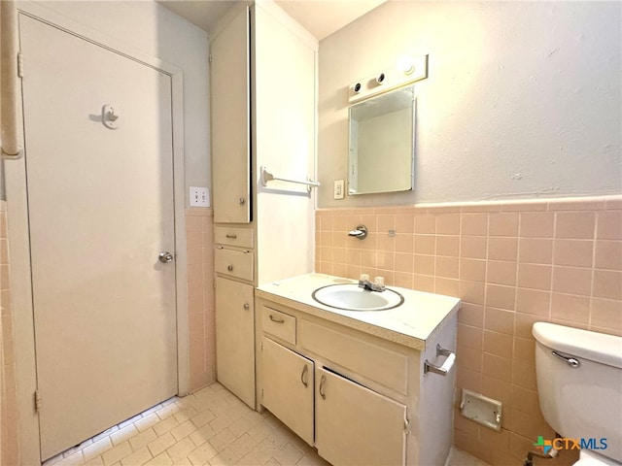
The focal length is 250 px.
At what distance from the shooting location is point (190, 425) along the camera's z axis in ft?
4.45

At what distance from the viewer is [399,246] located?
1333 mm

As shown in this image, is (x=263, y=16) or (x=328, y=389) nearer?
(x=328, y=389)

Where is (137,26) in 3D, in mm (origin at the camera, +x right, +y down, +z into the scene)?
(-920, -1095, 1324)

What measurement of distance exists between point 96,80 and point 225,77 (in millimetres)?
627

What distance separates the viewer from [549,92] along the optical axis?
962mm

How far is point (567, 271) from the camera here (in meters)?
0.94

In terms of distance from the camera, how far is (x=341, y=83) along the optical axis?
5.10 ft

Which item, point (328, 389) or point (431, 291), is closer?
point (328, 389)

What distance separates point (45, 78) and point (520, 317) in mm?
2257

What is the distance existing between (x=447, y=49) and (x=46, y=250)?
2.05m

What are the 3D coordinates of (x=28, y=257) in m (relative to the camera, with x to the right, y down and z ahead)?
(-1.21, 0.11, 1.07)

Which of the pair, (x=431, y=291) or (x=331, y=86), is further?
(x=331, y=86)

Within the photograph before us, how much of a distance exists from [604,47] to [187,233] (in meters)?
2.04

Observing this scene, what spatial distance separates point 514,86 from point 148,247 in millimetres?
1922

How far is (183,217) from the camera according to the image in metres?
1.53

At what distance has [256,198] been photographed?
1.36 meters

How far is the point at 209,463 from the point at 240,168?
1.45 m

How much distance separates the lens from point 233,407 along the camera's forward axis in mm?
1488

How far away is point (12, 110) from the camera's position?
54cm

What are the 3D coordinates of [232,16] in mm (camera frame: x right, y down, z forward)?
(-440, -1221, 1404)
